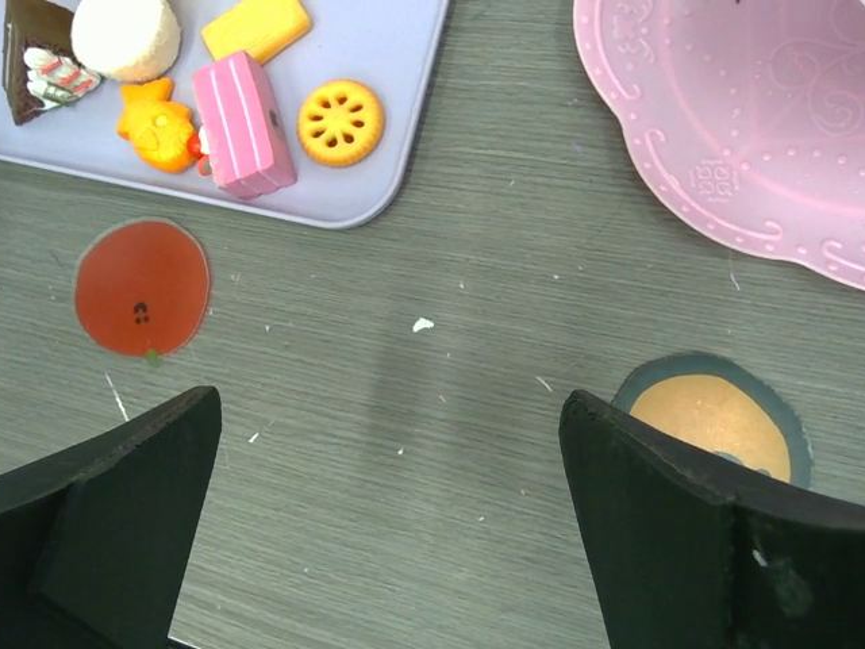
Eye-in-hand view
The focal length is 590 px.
Nudging the chocolate cake slice at (x=47, y=80) so it sits further from the image's vertical centre line means moving it which way, right or left?
left
Were the orange fish-shaped cookie at (x=154, y=127) dragged directly away from the gripper, would it drift left or right in this view?
left
